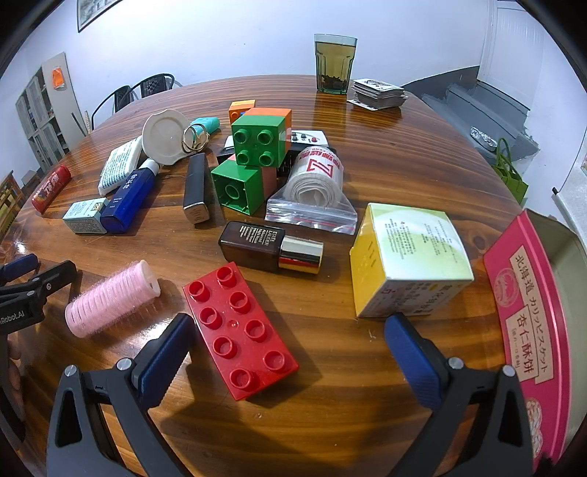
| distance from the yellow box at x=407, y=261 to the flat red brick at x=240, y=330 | 0.078 m |
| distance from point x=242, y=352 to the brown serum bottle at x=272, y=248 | 0.056 m |
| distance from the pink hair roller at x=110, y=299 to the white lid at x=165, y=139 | 0.177 m |
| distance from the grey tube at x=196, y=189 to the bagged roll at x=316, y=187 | 0.086 m |
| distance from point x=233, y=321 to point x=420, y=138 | 0.341 m |
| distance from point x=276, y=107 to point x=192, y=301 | 0.332 m |
